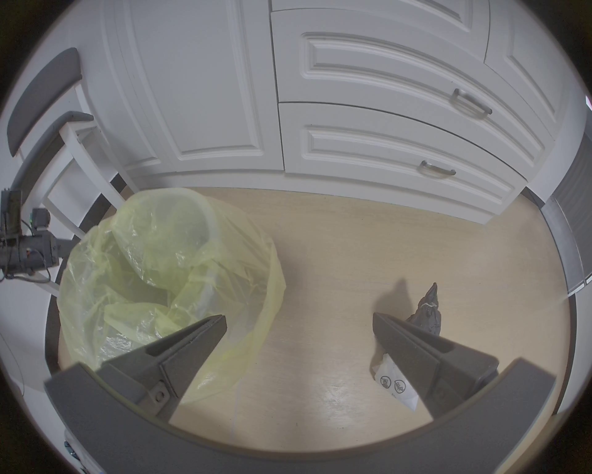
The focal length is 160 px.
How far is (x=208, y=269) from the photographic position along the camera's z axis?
11.1 cm

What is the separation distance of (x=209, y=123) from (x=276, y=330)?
1.646 ft

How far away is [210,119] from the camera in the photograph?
1.007ft

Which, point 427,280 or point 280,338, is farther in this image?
point 427,280

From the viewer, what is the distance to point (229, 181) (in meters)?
0.50

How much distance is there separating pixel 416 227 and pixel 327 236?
0.28m

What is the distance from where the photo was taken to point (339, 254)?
379mm

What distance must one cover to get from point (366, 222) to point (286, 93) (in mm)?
368

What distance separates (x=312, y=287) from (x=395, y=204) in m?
0.37

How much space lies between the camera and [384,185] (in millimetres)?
404

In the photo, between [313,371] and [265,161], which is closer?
[313,371]

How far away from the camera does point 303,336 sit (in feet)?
0.94

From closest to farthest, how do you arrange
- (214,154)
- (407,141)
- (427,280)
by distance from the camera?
(407,141) → (427,280) → (214,154)

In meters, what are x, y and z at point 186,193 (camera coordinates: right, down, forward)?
(-0.131, -0.053, 0.165)

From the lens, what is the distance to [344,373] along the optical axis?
0.24 meters

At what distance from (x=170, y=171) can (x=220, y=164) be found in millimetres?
238

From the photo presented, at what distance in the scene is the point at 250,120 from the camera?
307 millimetres

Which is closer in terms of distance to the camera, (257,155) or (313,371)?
(313,371)

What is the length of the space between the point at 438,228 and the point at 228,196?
2.295 feet

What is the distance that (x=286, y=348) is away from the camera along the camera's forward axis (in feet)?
0.90

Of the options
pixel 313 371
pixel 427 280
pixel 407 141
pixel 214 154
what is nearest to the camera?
pixel 313 371

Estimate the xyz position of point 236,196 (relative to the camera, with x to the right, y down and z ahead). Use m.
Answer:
(-0.197, -0.135, 0.501)

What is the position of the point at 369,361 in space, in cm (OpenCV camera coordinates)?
(14.5, 24.4, 24.9)
